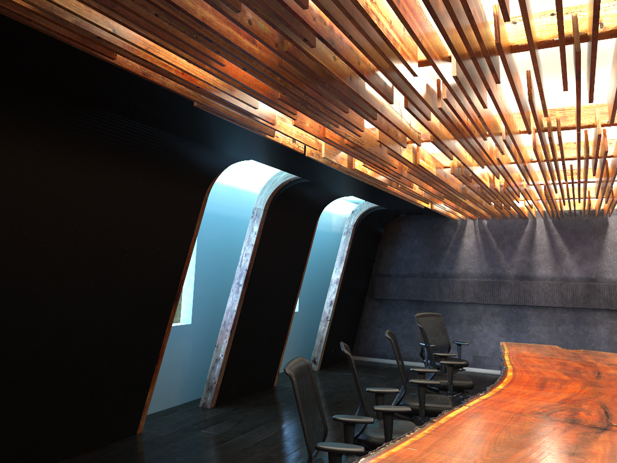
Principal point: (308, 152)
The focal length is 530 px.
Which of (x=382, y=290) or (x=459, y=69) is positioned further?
(x=382, y=290)

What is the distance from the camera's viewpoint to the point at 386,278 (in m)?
11.4

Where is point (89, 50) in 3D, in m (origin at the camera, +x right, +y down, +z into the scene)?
(-1.14, -0.53, 2.75)

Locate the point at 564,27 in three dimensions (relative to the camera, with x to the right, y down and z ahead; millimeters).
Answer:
(1392, -677, 2869)

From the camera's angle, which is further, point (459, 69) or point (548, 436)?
point (548, 436)

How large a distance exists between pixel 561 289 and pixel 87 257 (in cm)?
854

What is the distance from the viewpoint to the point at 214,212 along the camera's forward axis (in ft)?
27.2

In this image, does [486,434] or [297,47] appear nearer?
[297,47]

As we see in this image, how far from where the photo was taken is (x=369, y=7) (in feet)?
7.55

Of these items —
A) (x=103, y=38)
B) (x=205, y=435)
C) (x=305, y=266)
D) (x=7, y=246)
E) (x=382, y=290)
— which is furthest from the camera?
(x=382, y=290)

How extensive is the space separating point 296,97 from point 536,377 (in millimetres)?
4108

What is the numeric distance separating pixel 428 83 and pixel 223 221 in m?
5.65

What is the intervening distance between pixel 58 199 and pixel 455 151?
11.6ft

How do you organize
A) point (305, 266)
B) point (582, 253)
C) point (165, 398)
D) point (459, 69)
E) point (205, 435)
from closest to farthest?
point (459, 69) < point (205, 435) < point (165, 398) < point (305, 266) < point (582, 253)

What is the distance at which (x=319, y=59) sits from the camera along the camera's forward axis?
281cm

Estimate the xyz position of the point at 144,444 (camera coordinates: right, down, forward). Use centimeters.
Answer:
(-173, 308, 557)

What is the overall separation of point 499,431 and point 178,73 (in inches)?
122

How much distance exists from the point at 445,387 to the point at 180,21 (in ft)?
18.6

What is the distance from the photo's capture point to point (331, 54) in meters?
2.96

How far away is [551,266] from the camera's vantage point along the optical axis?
10.0 meters

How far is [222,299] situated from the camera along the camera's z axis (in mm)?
8291

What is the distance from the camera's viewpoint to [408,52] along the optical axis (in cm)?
283

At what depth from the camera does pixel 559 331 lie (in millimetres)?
9748
